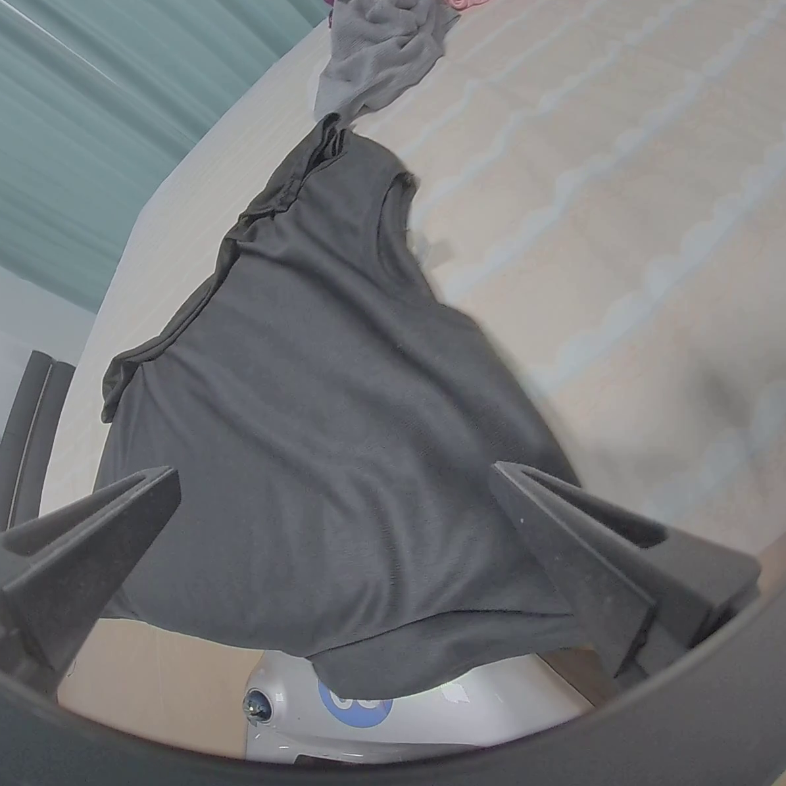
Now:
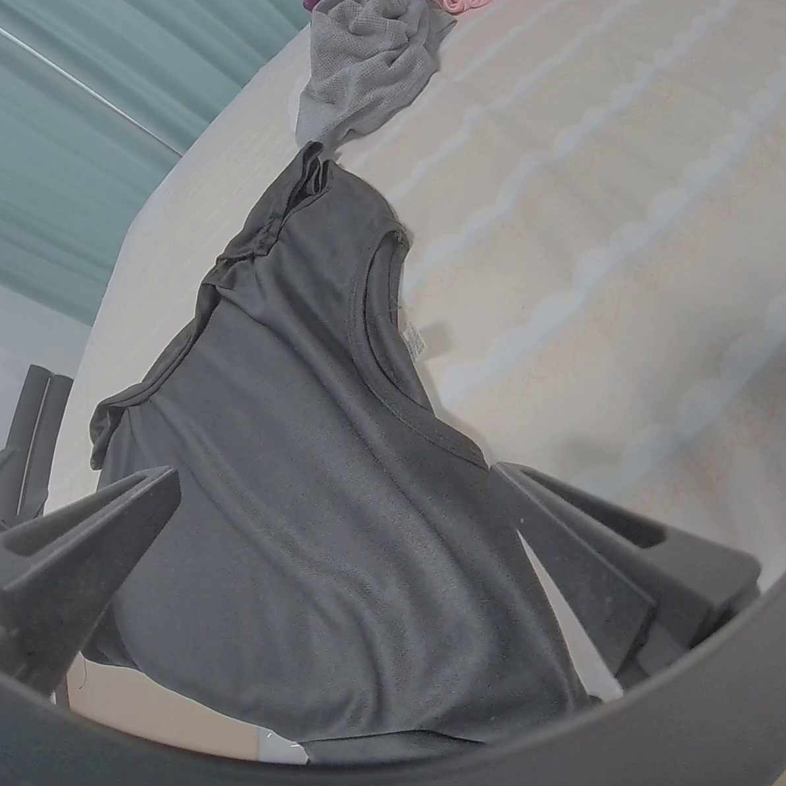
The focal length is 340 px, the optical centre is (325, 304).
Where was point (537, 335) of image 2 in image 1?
[525, 239]
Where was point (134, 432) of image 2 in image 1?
[148, 384]
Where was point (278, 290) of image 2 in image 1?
[299, 232]
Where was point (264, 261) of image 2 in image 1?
[284, 215]
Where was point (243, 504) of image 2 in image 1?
[261, 419]
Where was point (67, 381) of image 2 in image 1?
[69, 368]
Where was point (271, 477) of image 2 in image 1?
[291, 388]
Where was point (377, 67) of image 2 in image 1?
[390, 49]
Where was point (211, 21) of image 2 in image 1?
[226, 17]
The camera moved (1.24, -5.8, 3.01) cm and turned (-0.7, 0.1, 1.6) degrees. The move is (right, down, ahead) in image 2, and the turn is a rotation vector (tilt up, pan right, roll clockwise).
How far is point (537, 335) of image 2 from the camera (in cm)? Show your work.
Same point in image 1: (525, 239)
Lens distortion: too large to triangulate
Depth ≈ 14.9 cm
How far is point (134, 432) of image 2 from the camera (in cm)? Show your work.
Same point in image 1: (148, 384)
Lens distortion: too large to triangulate
Depth ≈ 39.8 cm
